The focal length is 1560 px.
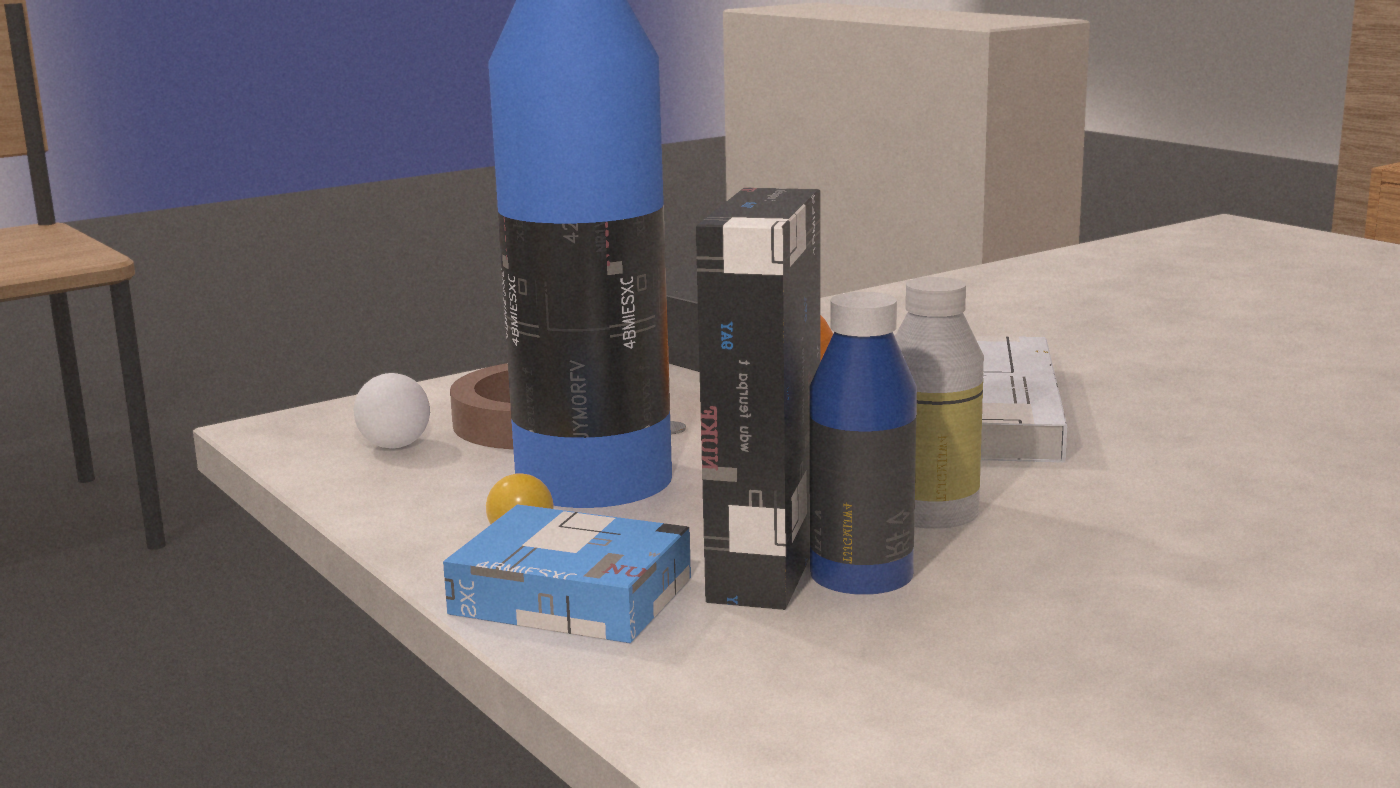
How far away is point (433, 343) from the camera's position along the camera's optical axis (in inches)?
140.05

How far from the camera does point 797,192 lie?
73.3cm

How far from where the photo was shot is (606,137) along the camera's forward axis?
0.78 meters

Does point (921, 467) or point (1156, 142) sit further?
point (1156, 142)

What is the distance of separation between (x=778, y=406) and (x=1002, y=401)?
0.28 m

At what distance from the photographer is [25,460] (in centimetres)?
287.1

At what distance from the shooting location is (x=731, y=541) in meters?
0.71

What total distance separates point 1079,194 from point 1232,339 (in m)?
1.52

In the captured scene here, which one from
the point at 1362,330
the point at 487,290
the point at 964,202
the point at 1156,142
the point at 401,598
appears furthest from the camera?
the point at 1156,142

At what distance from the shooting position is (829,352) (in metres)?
0.71

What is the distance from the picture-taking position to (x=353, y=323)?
3.74 meters

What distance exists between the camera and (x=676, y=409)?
99.4cm

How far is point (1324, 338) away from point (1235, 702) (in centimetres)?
56.3

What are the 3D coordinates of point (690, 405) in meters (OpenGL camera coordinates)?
(-0.006, -0.007, -1.001)

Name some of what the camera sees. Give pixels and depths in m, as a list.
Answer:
- bottle [944,401]: 0.779 m
- box [569,572]: 0.692 m

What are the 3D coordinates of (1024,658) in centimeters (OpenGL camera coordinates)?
(13.8, -11.2, -66.4)

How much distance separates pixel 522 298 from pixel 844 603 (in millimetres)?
237

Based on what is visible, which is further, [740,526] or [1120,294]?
[1120,294]
